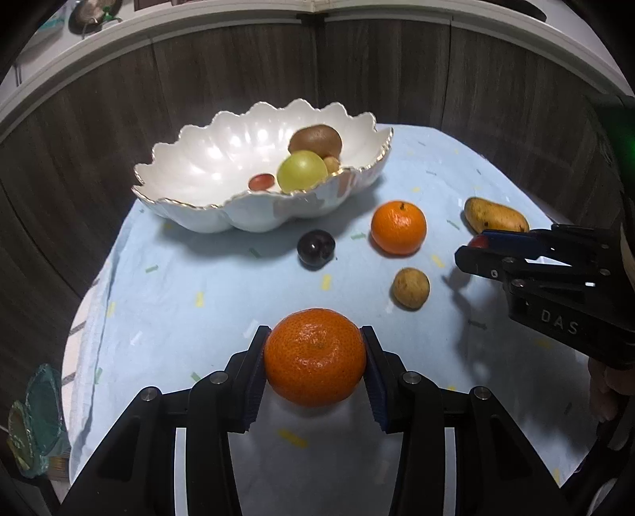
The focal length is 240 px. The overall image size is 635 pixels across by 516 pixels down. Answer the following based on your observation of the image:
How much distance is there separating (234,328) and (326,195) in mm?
111

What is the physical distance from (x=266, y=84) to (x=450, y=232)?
566mm

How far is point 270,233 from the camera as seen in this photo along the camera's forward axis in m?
0.216

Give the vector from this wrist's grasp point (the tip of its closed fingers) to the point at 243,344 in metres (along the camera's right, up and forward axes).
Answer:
(-0.046, -0.014, 0.017)

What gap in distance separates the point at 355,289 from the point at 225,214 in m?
0.105

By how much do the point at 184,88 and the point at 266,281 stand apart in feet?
1.577

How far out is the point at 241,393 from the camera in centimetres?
7.2

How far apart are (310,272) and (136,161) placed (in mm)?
466

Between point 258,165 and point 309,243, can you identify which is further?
point 258,165

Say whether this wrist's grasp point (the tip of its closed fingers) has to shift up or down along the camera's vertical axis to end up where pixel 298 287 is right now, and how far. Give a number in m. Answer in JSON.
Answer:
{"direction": "up", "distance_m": 0.022}

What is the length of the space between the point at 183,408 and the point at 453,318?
0.167 meters

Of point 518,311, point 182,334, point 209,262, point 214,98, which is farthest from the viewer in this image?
point 214,98

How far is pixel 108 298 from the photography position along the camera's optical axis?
6.61 inches

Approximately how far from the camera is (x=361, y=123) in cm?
26.6

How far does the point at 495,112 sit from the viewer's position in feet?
1.016

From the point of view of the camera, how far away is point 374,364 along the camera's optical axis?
3.48 inches

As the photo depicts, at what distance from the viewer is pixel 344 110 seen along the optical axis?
0.284 meters

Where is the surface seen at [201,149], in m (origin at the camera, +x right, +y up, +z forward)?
(-0.159, 0.169, 0.286)

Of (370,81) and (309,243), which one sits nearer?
(309,243)

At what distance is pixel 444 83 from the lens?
1.147 feet

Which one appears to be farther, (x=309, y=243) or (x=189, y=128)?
(x=189, y=128)

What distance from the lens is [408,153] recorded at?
32.4cm

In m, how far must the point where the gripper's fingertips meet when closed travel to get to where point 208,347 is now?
0.074

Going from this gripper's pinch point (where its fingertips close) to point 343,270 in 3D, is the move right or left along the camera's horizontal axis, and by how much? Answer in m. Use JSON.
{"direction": "right", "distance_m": 0.022}

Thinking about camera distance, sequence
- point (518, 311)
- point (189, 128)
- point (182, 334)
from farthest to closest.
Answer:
point (189, 128) > point (182, 334) > point (518, 311)

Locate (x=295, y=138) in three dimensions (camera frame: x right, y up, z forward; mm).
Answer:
(-22, 152, 253)

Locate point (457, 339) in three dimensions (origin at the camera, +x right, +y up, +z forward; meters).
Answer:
(0.096, -0.047, 0.140)
